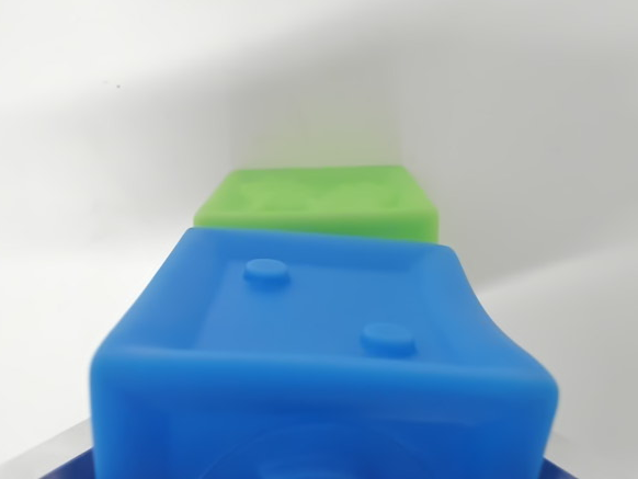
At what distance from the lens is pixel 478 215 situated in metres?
0.176

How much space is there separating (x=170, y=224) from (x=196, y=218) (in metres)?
0.057

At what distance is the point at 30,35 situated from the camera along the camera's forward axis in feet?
0.531

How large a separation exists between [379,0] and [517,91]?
1.91 inches

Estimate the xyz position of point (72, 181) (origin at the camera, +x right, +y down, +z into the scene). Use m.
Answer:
(-0.076, -0.018, 0.174)

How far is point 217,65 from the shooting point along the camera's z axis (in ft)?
0.536

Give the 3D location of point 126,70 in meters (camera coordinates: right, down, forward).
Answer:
(-0.056, -0.050, 0.164)

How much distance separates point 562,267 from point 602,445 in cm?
7.1

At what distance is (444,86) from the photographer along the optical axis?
0.164 metres

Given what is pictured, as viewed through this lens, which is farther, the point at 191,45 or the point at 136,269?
the point at 136,269

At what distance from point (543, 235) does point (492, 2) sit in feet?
0.237

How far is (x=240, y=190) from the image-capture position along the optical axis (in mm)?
147

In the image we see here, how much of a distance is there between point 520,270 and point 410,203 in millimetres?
67

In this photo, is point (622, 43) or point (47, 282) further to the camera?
point (47, 282)

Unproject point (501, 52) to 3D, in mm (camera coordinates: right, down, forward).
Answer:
(53, -54, 161)

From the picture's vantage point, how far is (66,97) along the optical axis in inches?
6.56

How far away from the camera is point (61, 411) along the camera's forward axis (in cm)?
19.9

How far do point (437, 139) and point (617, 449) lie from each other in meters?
0.131

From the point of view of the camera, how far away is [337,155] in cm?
17.1

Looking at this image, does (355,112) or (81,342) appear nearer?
(355,112)

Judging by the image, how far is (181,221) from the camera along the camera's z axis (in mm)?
178
